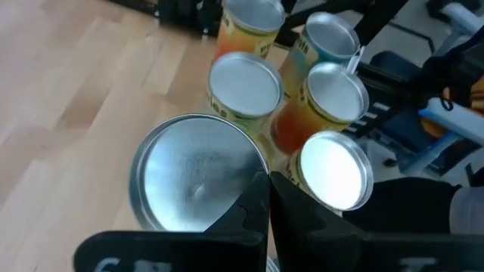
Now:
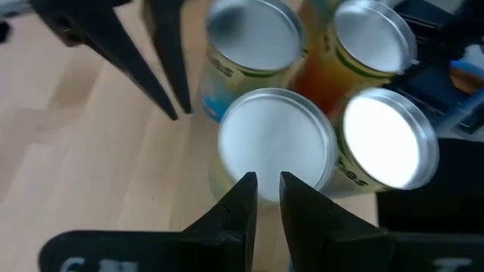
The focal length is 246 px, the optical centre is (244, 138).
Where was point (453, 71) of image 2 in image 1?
[422, 118]
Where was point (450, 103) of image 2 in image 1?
[421, 146]
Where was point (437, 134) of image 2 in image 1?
[412, 174]
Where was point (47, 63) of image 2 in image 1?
[58, 88]
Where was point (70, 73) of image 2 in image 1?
[79, 98]
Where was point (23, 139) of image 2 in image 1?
[27, 155]
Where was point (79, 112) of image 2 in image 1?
[83, 133]
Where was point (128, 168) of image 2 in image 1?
[123, 188]
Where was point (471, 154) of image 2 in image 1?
[437, 193]
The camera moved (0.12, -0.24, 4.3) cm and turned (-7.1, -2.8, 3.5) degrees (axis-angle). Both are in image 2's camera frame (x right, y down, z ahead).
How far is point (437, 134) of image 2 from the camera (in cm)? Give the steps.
Match in image 1: (412, 174)
Lens distortion: small
With the camera's turn undone = (412, 174) rotated by (7.1, 2.8, -3.5) degrees = (430, 133)
Shift in x = 430 - 437 = -7 px, too small to triangulate
Depth by eye ≈ 97.5 cm
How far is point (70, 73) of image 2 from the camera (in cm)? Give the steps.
Match in image 1: (79, 98)
Lens distortion: small
With the camera's turn undone = (79, 98) rotated by (7.1, 2.8, -3.5) degrees = (89, 78)
Shift in x = 89 - 70 = 19 px
Pixels from centre = 89 - 244 = -155 px
Depth = (focal length * move right - pixels from centre * move ahead) / shift = (246 * 0.12 - (-155) * 4.3) / 19 = (29.52 - (-666.5)) / 19 = 696.02 / 19 = 36.6 cm
